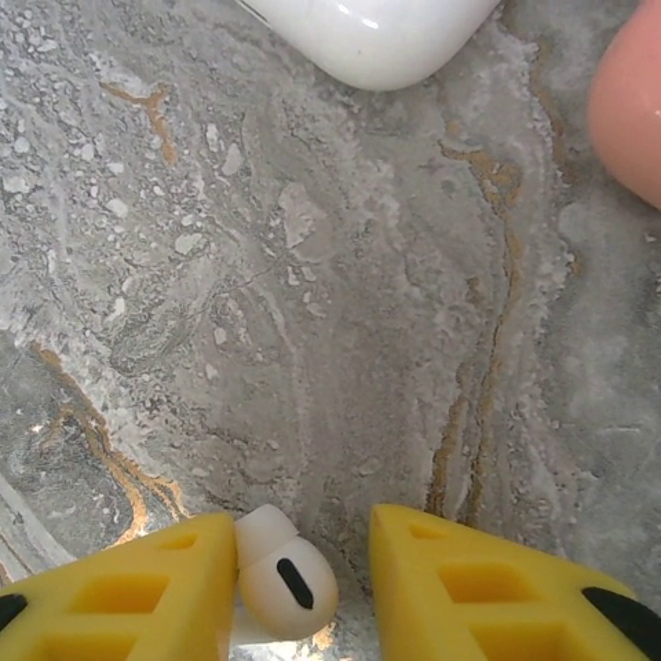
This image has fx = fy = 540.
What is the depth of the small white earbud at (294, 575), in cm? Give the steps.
True span ≈ 1.5 cm
Edges: (239, 574), (333, 577)
Span in pixels = √((333 - 239)² + (577 - 574)²) = 94 px
Depth = focal length · true span / span in pixels = 540 · 1.5 / 94 = 8.6 cm
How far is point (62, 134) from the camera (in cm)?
10.3
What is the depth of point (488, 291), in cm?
8.9
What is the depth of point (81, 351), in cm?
10.4
